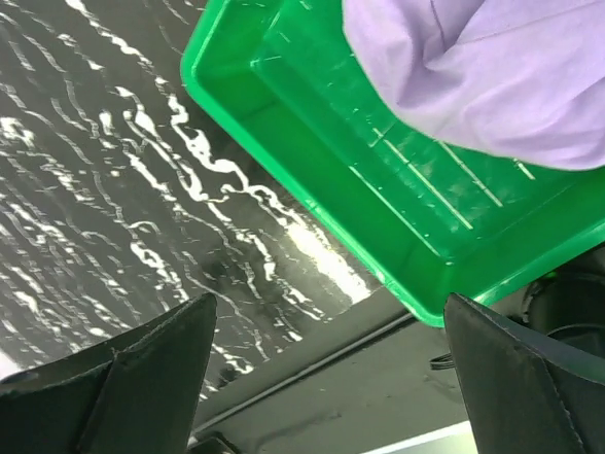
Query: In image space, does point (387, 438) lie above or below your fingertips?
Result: Below.
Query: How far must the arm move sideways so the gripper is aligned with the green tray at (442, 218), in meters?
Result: Right: 0.085 meters.
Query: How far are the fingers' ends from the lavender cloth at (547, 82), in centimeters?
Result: 15.0 centimeters.
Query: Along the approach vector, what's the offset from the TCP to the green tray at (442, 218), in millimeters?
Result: 133 millimeters.
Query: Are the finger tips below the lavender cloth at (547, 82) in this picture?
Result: Yes.
